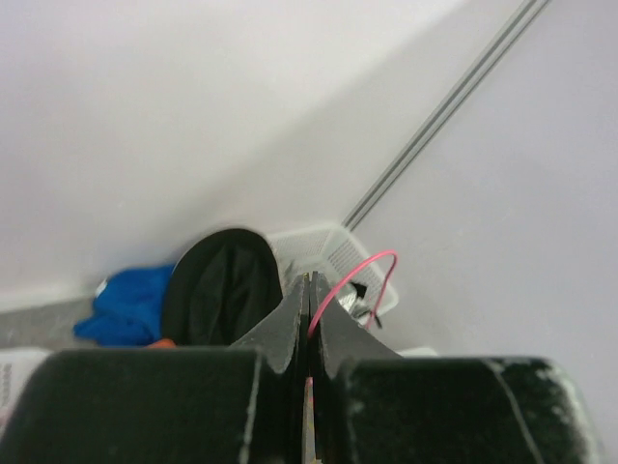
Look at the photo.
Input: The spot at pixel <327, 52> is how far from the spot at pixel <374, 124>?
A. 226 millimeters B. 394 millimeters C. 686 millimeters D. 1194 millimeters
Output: A
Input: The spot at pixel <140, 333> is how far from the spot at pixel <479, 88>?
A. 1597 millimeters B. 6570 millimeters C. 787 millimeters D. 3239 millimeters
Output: C
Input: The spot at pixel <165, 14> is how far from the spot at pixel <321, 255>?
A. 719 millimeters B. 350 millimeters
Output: A
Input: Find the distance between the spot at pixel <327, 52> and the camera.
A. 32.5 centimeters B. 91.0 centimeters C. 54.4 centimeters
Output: C
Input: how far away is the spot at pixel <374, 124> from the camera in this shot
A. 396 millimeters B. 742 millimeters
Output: B
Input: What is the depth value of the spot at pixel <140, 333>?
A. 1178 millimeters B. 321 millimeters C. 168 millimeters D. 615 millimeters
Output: D
